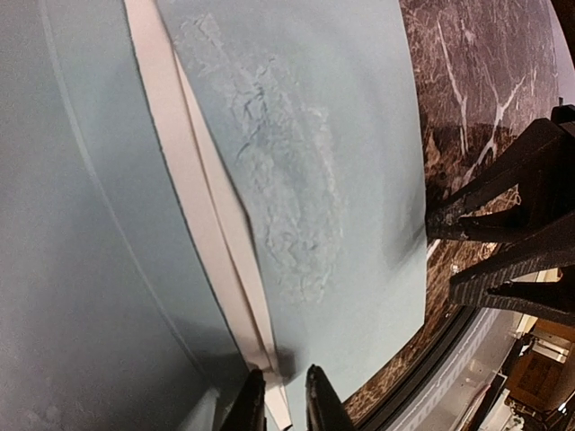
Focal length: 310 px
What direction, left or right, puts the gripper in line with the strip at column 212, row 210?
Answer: left
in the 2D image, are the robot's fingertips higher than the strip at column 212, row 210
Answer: no
